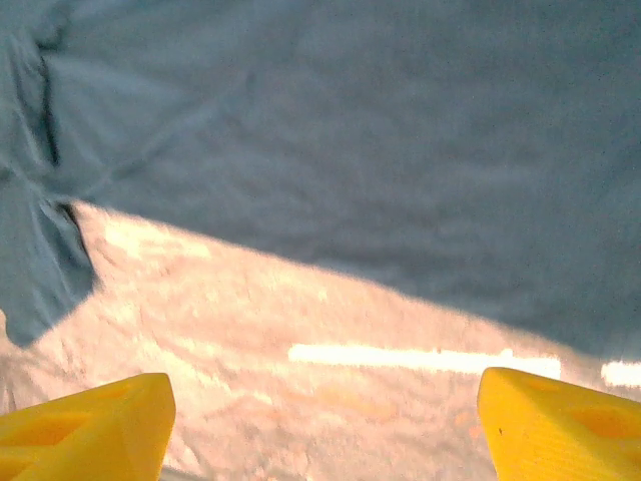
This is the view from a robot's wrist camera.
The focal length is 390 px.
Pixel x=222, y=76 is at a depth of 241 mm.
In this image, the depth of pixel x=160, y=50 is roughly 260 mm.
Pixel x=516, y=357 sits 192 mm from the camera.
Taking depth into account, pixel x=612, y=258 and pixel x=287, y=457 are 230 mm apart.
